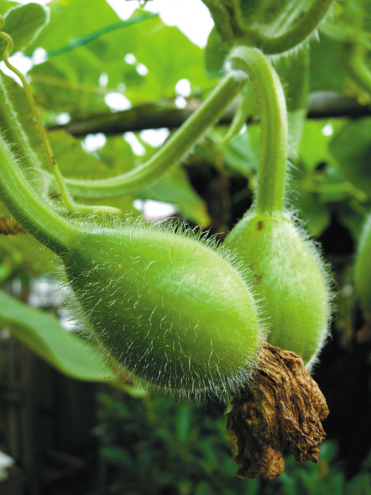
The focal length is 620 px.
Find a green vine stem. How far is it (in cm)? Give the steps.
Location: (169, 147)
Endpoints: (80, 197), (247, 78)
Span in the image = sqrt((247 - 80)^2 + (197 - 78)^2) = 205 px
Actual span ≈ 6.2 cm
Depth = focal length * actual span / span in the image = 620 * 6.2 / 205 = 18.8 cm
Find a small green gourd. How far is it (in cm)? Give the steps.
Location: (281, 236)
Endpoints: (246, 50), (308, 366)
Span in the image = sqrt((308 - 246)^2 + (366 - 50)^2) = 322 px
Actual span ≈ 8.1 cm
Depth = focal length * actual span / span in the image = 620 * 8.1 / 322 = 15.6 cm
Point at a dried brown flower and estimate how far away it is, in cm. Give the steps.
Location: (276, 415)
Endpoints: (260, 476), (293, 353)
Span in the image = sqrt((293 - 260)^2 + (476 - 353)^2) = 127 px
Actual span ≈ 2.9 cm
Depth = focal length * actual span / span in the image = 620 * 2.9 / 127 = 14.2 cm
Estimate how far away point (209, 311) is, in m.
0.13
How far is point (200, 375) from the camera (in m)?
0.13
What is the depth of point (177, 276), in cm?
13.2
